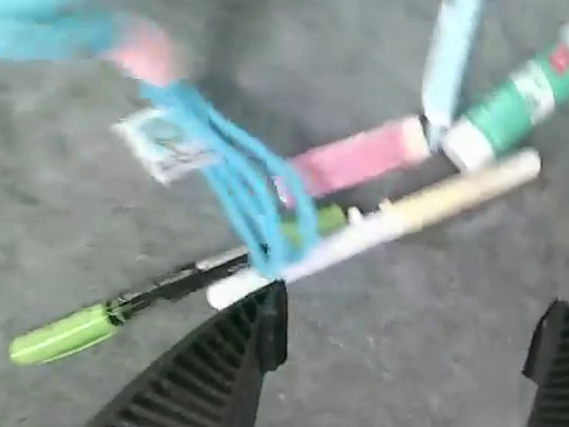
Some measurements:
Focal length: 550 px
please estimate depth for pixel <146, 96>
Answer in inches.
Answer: 8.6
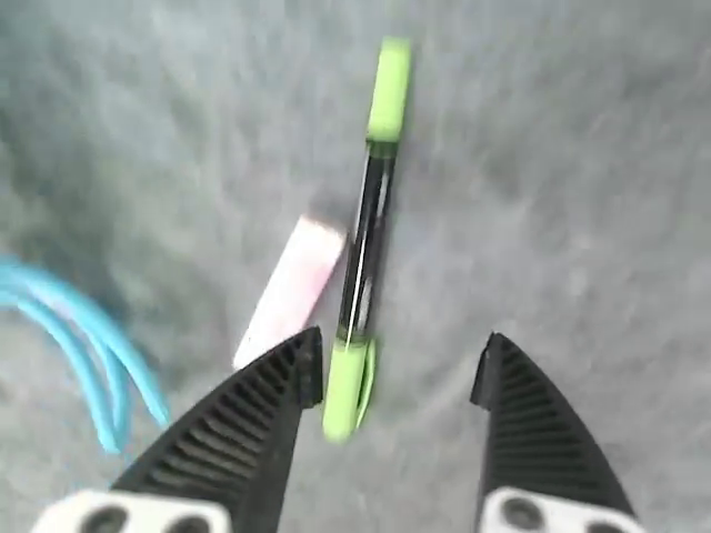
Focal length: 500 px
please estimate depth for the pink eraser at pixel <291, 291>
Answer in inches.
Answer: 6.7
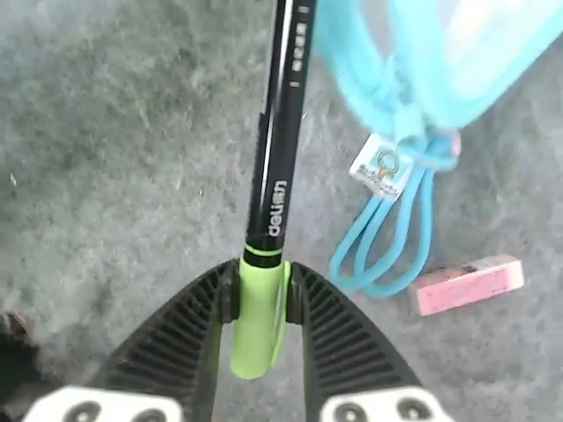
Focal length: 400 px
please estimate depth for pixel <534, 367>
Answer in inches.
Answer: 9.6
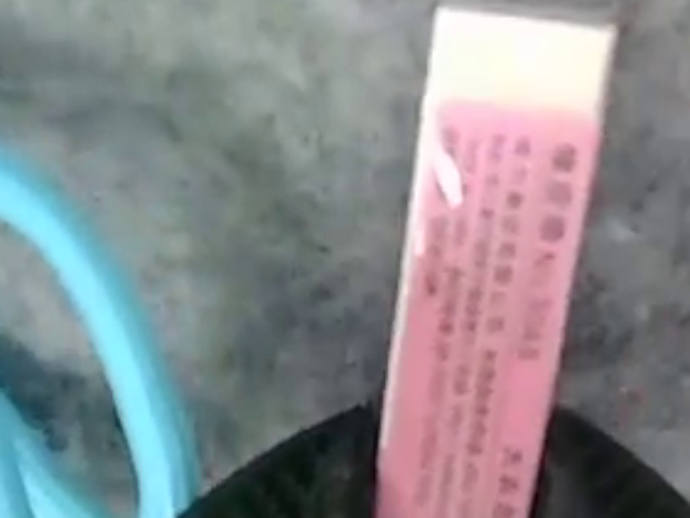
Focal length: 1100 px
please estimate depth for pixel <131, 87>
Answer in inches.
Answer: 4.6
